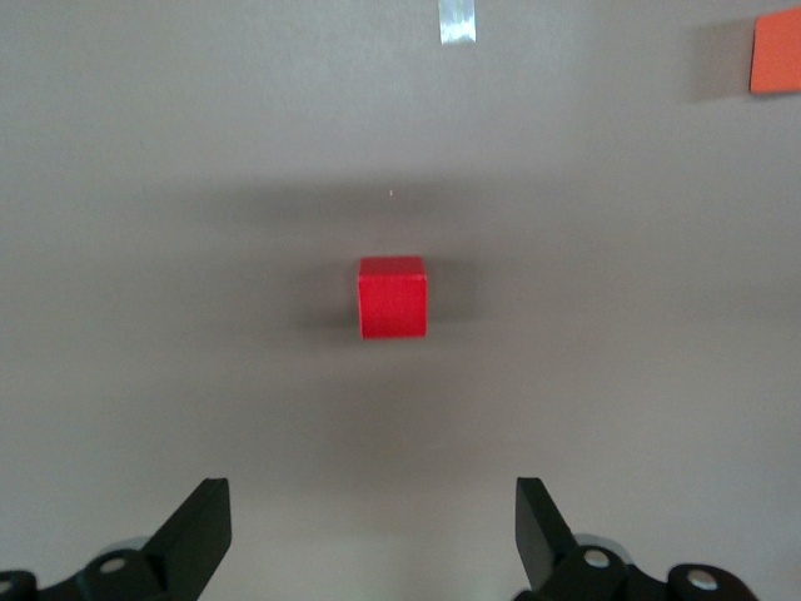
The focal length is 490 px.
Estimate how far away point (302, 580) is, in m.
0.51
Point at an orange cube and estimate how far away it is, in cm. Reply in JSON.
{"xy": [776, 54], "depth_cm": 32.6}
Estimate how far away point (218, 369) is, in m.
0.41
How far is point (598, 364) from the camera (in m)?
0.43
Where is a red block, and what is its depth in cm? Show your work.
Position in the image: (393, 297)
Edge pixels: (391, 257), (394, 339)
Apparent size = √((394 - 391)² + (339 - 257)²) = 82 px
Real size ≈ 6.2 cm
Distance = focal length · real size / apparent size = 490 · 6.2 / 82 = 37.0 cm
